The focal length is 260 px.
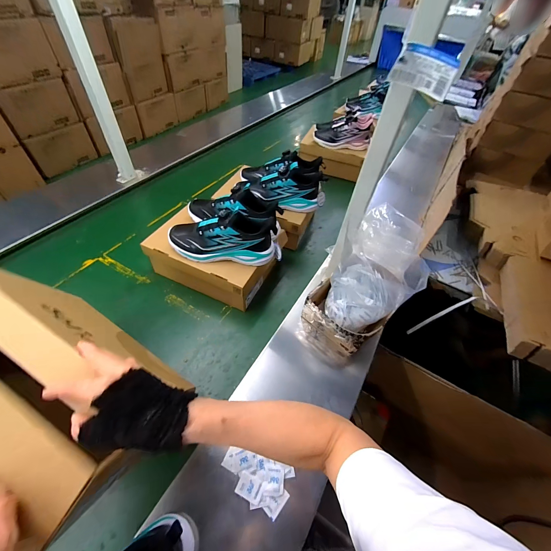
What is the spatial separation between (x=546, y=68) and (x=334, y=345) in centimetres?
143.8

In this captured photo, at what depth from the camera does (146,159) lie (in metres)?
2.159

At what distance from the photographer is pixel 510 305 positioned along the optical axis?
721 millimetres

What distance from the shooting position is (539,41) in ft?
3.445

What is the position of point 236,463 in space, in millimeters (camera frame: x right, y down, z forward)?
(-71, 344, 476)

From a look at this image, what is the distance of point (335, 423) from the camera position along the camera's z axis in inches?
11.72

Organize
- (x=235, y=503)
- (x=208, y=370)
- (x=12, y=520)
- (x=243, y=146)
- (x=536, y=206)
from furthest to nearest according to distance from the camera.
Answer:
(x=243, y=146) > (x=536, y=206) > (x=208, y=370) > (x=235, y=503) > (x=12, y=520)

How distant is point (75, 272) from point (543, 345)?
1.216 metres

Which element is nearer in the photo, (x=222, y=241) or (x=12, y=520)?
(x=12, y=520)

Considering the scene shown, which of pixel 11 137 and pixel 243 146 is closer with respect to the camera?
pixel 243 146

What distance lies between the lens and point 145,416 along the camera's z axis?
24.2 centimetres

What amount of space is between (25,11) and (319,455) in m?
2.917

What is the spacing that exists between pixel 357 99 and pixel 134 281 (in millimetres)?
1488

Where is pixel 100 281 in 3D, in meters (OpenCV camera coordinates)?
(-0.499, 0.017, 0.743)

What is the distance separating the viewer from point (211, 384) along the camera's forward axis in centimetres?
59.5

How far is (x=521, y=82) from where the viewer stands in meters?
1.106

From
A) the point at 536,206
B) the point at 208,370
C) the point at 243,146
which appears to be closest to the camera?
the point at 208,370

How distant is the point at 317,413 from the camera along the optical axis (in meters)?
0.311

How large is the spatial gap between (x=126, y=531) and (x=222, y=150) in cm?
133.0

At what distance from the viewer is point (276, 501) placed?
448mm

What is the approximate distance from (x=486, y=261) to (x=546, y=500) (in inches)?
26.79

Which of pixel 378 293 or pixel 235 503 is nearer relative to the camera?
pixel 235 503

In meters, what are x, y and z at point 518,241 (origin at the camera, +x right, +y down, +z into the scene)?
(0.774, -0.107, 0.828)
